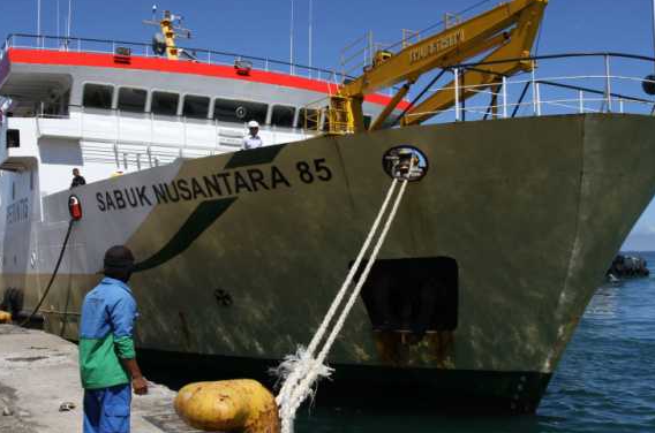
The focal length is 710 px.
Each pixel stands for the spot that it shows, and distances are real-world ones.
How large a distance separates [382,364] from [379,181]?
89.6 inches

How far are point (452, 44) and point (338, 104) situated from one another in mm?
2611

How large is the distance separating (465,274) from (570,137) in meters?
1.90

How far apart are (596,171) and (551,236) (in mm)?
827

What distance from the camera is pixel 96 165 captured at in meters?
13.4

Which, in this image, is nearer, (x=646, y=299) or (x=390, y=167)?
(x=390, y=167)

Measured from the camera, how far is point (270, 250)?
886cm

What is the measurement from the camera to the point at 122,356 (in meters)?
4.27

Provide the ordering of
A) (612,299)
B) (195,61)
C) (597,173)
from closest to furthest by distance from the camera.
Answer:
(597,173) → (195,61) → (612,299)

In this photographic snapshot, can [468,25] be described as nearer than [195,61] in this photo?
Yes

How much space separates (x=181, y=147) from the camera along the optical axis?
13.7 meters

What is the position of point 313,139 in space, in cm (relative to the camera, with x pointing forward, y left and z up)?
(816, 17, 89)

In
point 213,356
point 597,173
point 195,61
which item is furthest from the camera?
point 195,61

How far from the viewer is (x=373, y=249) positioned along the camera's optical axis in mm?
8284

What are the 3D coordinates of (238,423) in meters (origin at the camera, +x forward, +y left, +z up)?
(4.70, 0.59, -1.37)

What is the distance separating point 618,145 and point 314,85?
7.93 m

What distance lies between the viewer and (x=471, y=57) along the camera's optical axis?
11.1 m

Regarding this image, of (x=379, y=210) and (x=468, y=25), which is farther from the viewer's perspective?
(x=468, y=25)

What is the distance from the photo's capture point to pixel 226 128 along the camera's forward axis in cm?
1401

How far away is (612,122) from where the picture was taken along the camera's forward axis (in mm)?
7334

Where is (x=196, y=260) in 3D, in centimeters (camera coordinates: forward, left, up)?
(966, 179, -61)

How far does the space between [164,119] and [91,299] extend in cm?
993

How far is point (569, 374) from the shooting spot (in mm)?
13141
